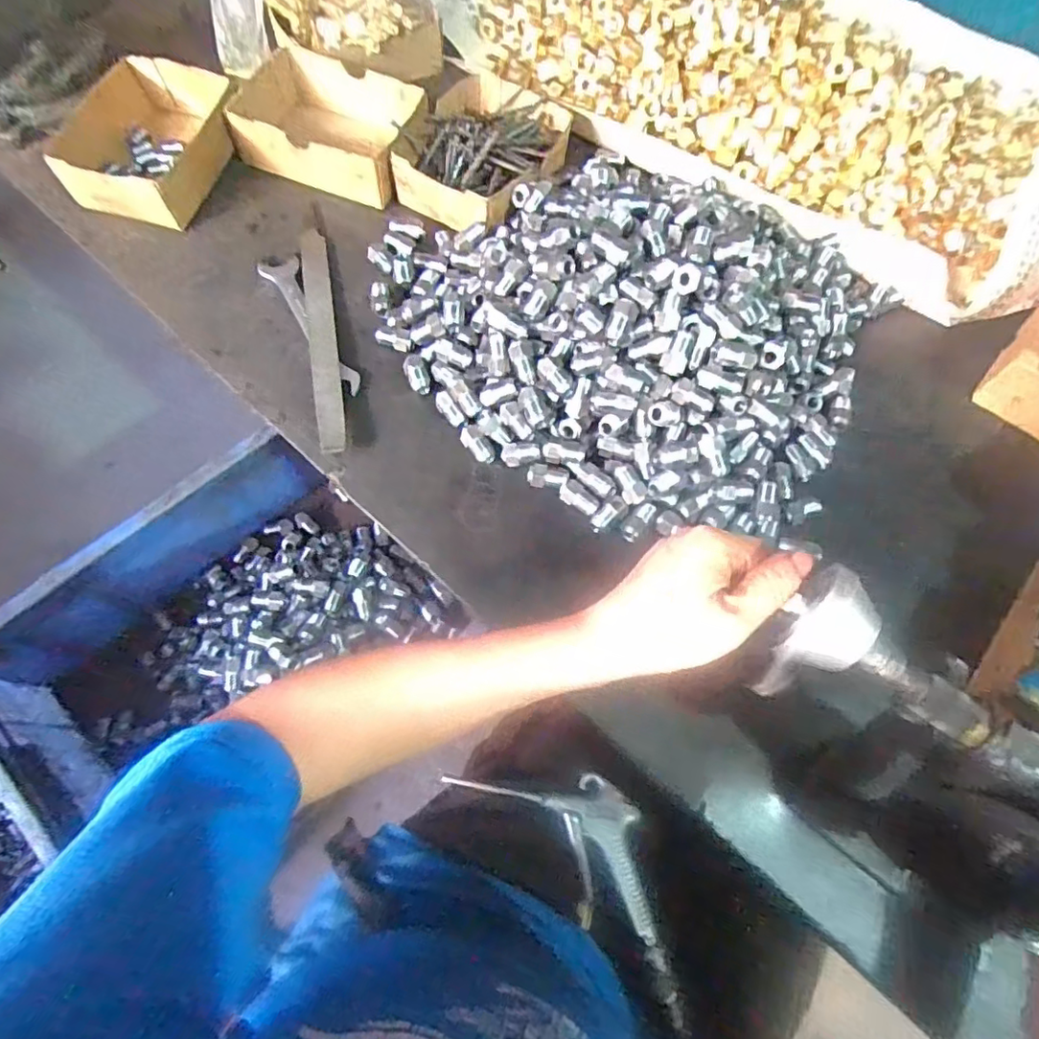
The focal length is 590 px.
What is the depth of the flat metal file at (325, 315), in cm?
53.9
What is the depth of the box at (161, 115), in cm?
59.6
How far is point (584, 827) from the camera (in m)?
0.49
